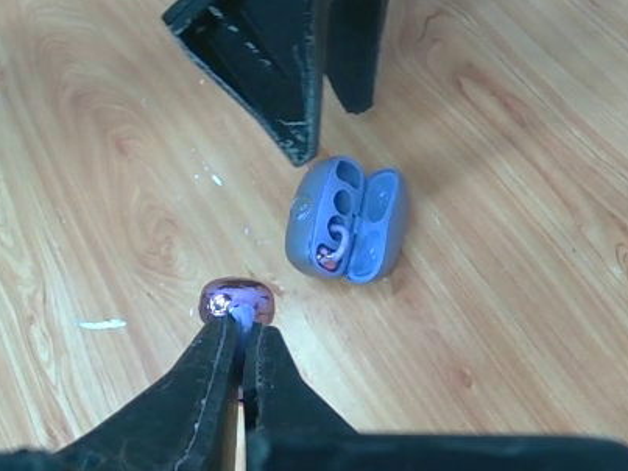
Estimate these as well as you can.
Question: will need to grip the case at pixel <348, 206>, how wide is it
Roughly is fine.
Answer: Around 6 cm

